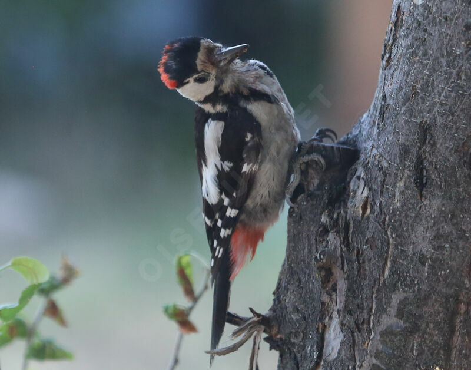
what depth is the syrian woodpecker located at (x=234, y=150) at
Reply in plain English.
Its depth is about 45.3 centimeters.
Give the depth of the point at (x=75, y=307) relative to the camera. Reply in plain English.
The camera is 56.8 centimeters from the point at (x=75, y=307).
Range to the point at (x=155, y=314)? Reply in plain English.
Looks like 56.2 centimeters.
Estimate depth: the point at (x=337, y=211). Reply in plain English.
Roughly 37.5 centimeters.
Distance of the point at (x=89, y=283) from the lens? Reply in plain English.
The depth is 56.8 centimeters.
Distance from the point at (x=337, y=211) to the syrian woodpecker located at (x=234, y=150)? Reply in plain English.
Estimated: 10.2 centimeters.
